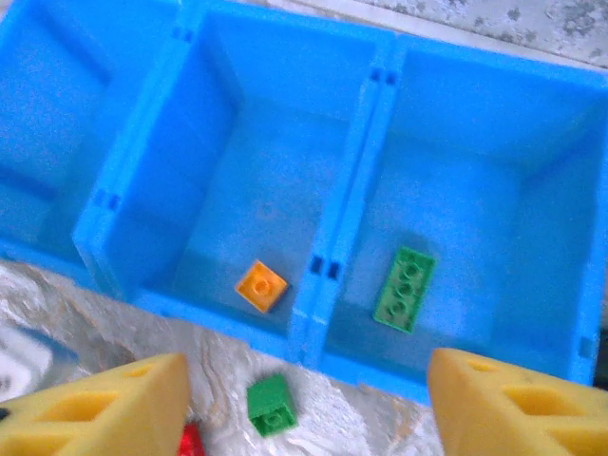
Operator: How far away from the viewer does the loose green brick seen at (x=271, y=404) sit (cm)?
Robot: Estimated at 28.4 cm.
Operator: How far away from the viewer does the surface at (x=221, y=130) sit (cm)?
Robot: Estimated at 35.2 cm.
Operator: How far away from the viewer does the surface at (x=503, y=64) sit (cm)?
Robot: Estimated at 24.6 cm.
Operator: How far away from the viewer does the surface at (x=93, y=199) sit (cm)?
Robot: Estimated at 24.7 cm.
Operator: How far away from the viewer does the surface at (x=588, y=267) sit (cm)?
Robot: Estimated at 21.5 cm.
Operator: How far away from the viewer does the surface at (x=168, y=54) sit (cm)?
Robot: Estimated at 26.9 cm.
